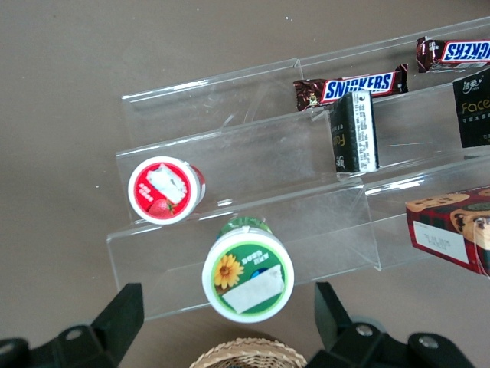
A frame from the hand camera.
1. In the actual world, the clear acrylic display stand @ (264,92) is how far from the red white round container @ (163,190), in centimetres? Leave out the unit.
23.6
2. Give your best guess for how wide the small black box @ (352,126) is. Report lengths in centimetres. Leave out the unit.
4.4
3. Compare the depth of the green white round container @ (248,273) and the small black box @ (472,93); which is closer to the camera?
green white round container
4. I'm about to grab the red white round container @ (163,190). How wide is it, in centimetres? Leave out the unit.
5.7
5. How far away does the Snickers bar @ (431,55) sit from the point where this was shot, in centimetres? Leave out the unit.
36.5
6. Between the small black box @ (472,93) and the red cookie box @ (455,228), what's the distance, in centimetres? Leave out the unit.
17.7
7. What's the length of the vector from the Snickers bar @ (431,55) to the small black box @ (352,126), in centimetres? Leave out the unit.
19.8
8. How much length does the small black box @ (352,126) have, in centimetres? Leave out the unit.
7.0
